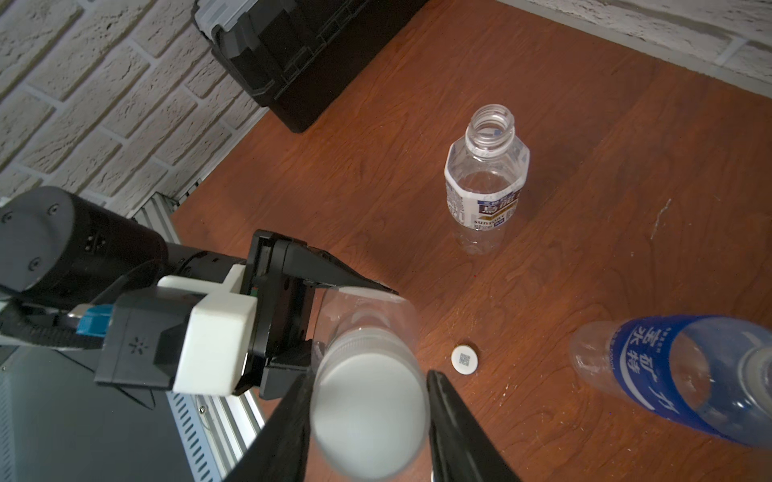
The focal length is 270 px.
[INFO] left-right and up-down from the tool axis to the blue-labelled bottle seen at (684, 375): 17.0 cm to the right, then 4.1 cm down.
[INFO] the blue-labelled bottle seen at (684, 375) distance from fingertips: 17.9 cm.
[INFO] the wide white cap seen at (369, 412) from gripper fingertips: 1.6 cm.
